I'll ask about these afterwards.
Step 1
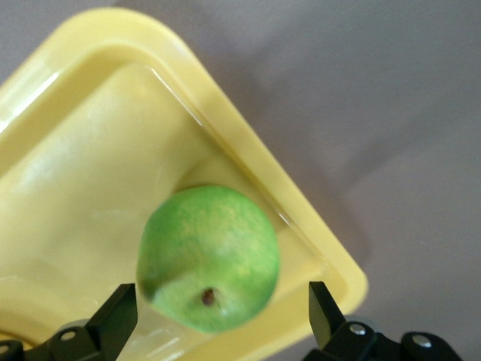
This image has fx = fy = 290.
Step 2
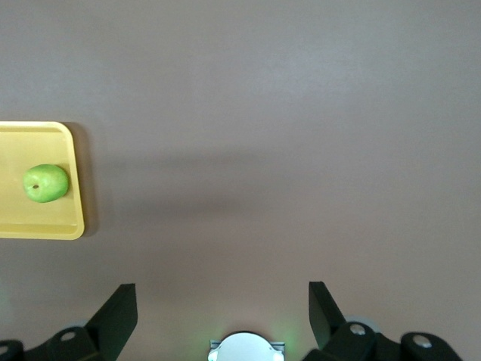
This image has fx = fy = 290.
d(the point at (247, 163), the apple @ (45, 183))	41.4 centimetres
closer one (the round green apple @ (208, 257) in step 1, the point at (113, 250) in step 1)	the round green apple @ (208, 257) in step 1
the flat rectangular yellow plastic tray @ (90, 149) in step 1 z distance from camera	17.2 centimetres
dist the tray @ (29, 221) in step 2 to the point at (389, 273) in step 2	84.7 centimetres
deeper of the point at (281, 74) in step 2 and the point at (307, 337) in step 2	the point at (307, 337) in step 2
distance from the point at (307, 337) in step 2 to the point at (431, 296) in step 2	30.4 centimetres
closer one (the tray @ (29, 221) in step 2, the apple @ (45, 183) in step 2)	the apple
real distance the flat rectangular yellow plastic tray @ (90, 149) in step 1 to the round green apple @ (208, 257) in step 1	9.6 centimetres
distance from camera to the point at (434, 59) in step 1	17.0 centimetres
